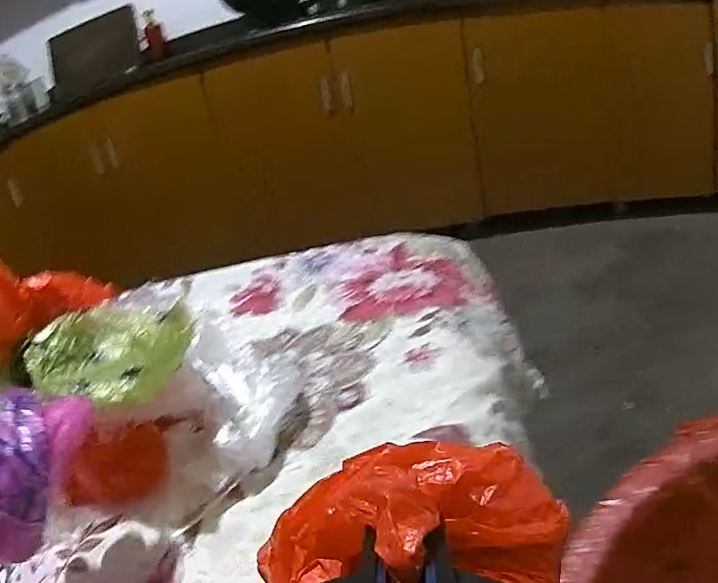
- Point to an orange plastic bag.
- [445, 510]
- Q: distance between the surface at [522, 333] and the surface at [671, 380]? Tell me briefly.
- Straight line: 0.37 m.
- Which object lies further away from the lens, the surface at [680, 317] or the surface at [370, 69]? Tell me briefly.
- The surface at [370, 69] is deeper.
